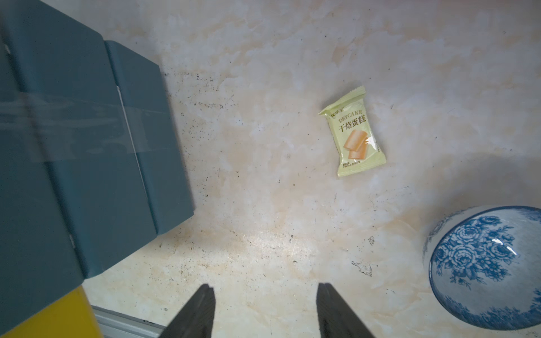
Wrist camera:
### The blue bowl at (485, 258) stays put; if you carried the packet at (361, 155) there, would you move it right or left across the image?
right

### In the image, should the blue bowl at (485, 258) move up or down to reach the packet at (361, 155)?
up

